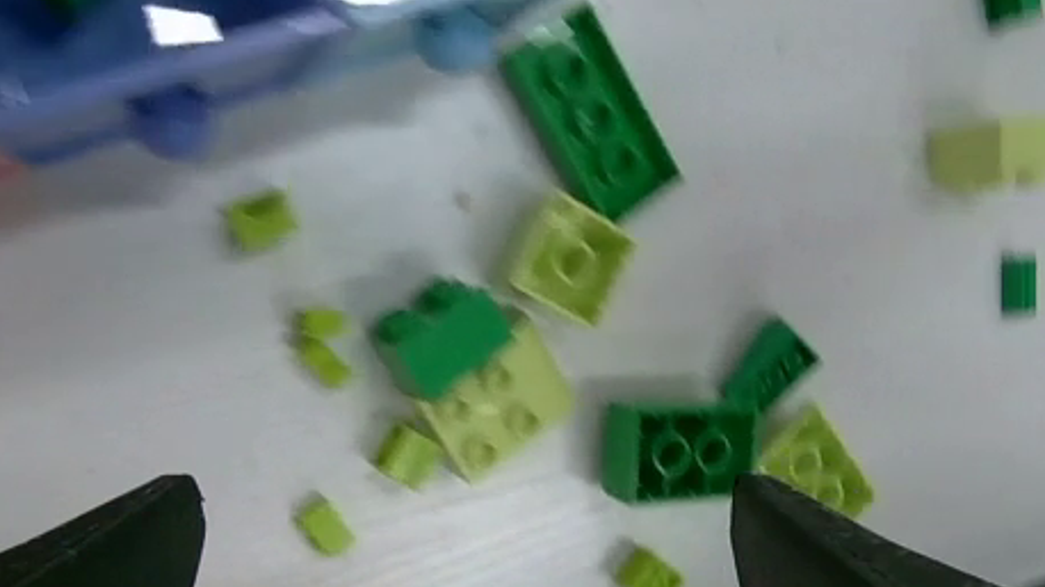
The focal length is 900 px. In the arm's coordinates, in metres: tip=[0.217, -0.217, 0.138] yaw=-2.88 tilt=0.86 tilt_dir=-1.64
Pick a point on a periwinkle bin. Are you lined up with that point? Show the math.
Periwinkle bin: pixel (211, 12)
Going straight down, the gripper lands at: (326, 414)
Gap right in the picture ≈ -0.030 m
Gap up in the picture ≈ 0.113 m
Picture right, in the arm's axes = (cos(yaw), sin(yaw)) = (cos(-2.88), sin(-2.88)) = (-0.966, -0.259)
Picture up, in the arm's axes = (-sin(yaw), cos(yaw)) = (0.259, -0.966)
Move = gap right * picture right + gap up * picture up = -0.030 * (-0.966, -0.259) + 0.113 * (0.259, -0.966) = (0.058, -0.101) m
Goal = tip + move = (0.217, -0.217) + (0.058, -0.101) = (0.275, -0.318) m
Length of the move = sqrt(0.058^2 + (-0.101)^2) = 0.116 m
Lined up (within 0.02 m)? 0.116 >= 0.02, so no
